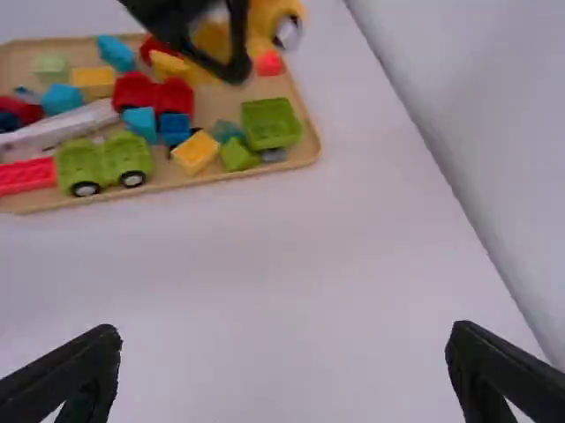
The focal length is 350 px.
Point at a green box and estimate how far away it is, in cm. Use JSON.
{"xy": [271, 125], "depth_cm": 43.2}
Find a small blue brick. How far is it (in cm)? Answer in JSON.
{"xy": [64, 97], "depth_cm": 39.7}
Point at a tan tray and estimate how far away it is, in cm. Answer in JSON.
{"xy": [218, 100], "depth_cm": 47.4}
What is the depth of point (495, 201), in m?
0.441
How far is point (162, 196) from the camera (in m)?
0.395
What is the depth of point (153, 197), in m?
0.392
